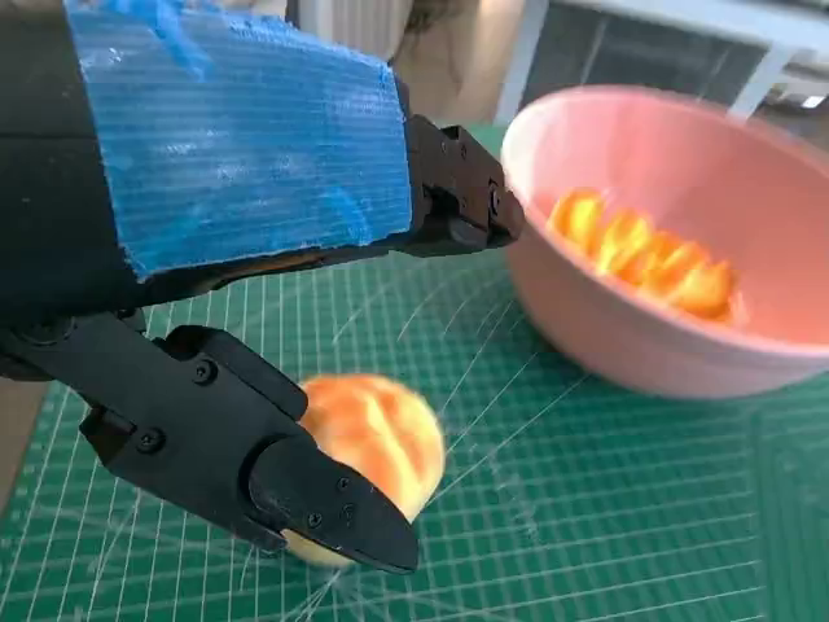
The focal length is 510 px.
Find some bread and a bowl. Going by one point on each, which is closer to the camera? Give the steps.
Bread: pixel (372, 424), depth ~ 19.0 cm
Bowl: pixel (741, 188), depth ~ 31.1 cm
Compare the depths: 19.0 < 31.1
Answer: bread
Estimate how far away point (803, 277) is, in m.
0.278
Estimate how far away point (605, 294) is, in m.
0.192
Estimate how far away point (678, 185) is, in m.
0.328
